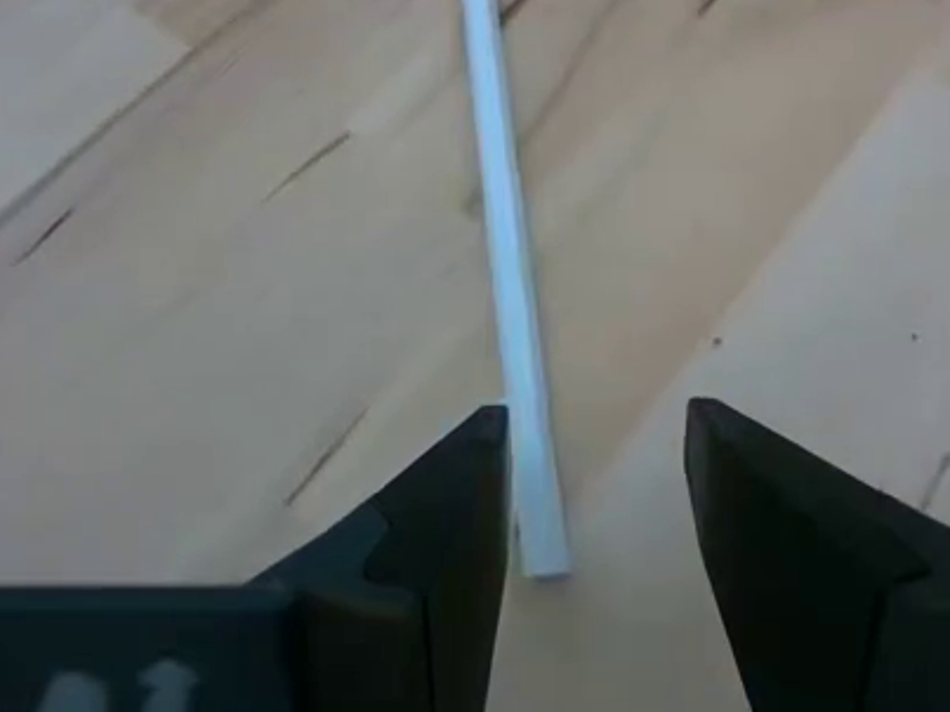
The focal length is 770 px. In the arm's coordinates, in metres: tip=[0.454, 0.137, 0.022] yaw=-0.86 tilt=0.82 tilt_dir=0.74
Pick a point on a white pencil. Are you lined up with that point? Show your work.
White pencil: at (533, 467)
Where the gripper would land if lowered vertically: (588, 478)
Error right in the image: about -0.009 m
Error up in the image: about 0.001 m
Image right, in the arm's axes = (cos(yaw), sin(yaw)) = (cos(-0.86), sin(-0.86)) = (0.652, -0.758)
Image up, in the arm's axes = (-sin(yaw), cos(yaw)) = (0.758, 0.652)
Move = error right * image right + error up * image up = -0.009 * (0.652, -0.758) + 0.001 * (0.758, 0.652) = (-0.005, 0.007) m
New position = tip + move = (0.454, 0.137) + (-0.005, 0.007) = (0.449, 0.144) m
Distance to move = sqrt((-0.005)^2 + 0.007^2) = 0.009 m
Lined up (within 0.02 m)? 0.009 < 0.02, so yes
